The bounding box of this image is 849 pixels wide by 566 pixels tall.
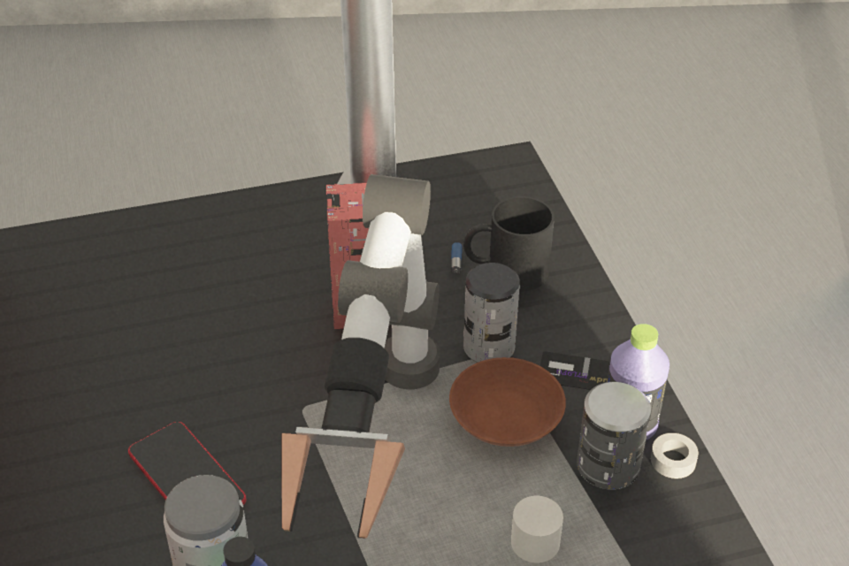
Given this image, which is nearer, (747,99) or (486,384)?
(486,384)

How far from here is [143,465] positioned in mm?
1490

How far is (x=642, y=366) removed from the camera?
1.456 m

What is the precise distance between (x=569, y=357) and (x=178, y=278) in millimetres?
542

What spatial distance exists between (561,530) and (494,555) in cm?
8.0

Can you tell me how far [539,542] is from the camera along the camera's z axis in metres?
1.376

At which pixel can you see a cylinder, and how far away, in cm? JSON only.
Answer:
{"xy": [537, 529], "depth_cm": 137.5}

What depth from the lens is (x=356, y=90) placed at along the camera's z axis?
1.555 metres

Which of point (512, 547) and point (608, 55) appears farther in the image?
point (608, 55)

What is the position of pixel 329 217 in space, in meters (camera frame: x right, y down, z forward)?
(-0.115, -0.079, 1.548)

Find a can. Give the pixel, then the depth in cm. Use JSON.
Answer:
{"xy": [491, 311], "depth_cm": 155.4}

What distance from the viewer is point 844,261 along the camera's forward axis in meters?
3.005

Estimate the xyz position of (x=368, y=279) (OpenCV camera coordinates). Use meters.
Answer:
(-0.057, -0.004, 1.293)

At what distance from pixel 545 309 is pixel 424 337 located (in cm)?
21.4

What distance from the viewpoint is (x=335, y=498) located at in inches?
57.72

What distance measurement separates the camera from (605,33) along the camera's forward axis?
3.746 meters

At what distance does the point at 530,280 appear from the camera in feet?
5.623

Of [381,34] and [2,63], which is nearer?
[381,34]

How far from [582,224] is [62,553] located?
6.287ft
